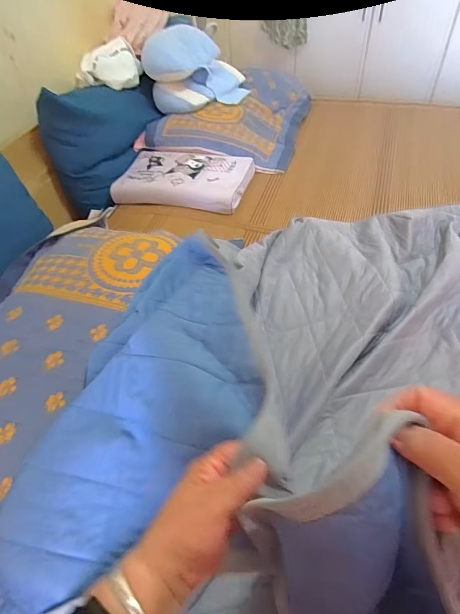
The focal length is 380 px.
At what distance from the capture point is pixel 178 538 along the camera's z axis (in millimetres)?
260

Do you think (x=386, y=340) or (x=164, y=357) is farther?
(x=386, y=340)

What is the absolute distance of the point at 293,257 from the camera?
903mm

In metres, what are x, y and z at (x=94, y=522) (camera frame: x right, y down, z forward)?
(-0.183, 0.290, 0.506)

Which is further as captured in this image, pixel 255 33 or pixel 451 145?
pixel 255 33

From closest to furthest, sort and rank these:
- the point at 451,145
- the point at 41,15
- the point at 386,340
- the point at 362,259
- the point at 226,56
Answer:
the point at 386,340
the point at 362,259
the point at 41,15
the point at 451,145
the point at 226,56

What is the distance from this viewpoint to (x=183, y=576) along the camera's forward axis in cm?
25.4

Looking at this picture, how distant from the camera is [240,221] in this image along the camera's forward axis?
1.052 m

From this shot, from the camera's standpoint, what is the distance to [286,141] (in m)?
1.320

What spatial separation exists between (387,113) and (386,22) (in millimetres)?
1033

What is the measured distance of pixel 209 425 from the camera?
38.8cm

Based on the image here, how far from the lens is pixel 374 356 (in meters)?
0.691

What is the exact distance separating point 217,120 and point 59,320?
34.64 inches

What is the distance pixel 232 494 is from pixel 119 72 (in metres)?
1.337

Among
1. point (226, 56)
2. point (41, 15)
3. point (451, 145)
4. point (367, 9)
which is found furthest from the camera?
point (226, 56)

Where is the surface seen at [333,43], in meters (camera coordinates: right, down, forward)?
(0.589, -1.506, 2.150)

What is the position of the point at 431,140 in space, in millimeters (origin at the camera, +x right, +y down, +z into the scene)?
(666, -552, 1245)

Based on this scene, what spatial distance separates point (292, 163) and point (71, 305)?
0.862 metres

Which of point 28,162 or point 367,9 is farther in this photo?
point 367,9

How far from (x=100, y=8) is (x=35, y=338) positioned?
1.184 m

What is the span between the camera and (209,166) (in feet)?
3.833

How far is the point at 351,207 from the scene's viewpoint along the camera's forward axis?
1.074 metres

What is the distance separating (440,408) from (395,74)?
2.590m
